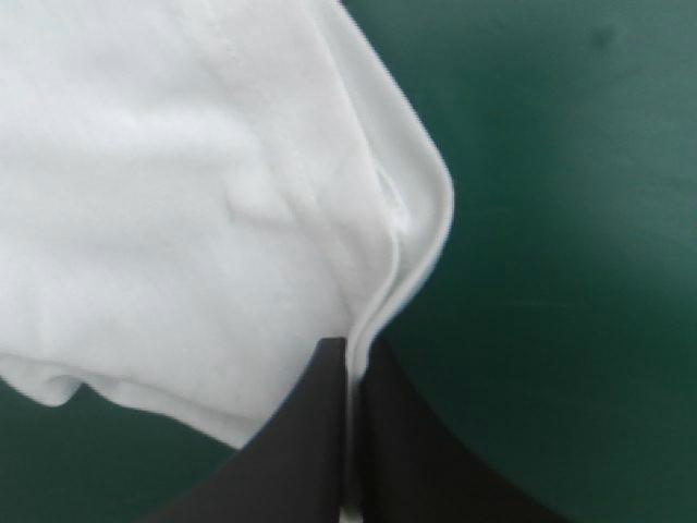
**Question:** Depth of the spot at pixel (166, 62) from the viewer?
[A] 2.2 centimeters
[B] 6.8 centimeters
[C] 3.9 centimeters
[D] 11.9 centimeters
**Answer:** D

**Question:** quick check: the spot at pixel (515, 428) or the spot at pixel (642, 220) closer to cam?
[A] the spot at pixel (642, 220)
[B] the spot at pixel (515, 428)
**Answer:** A

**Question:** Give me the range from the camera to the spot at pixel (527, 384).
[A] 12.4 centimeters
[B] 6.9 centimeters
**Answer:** A

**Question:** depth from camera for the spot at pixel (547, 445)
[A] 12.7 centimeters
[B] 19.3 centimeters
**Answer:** A

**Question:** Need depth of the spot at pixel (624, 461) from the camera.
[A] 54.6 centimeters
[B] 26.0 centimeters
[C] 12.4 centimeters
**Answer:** C

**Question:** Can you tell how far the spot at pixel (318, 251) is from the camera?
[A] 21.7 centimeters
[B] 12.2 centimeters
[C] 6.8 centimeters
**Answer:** B

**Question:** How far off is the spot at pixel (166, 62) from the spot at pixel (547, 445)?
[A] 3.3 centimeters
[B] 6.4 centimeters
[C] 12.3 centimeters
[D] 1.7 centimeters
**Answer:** C

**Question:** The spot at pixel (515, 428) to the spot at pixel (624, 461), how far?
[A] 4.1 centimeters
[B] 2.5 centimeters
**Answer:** B

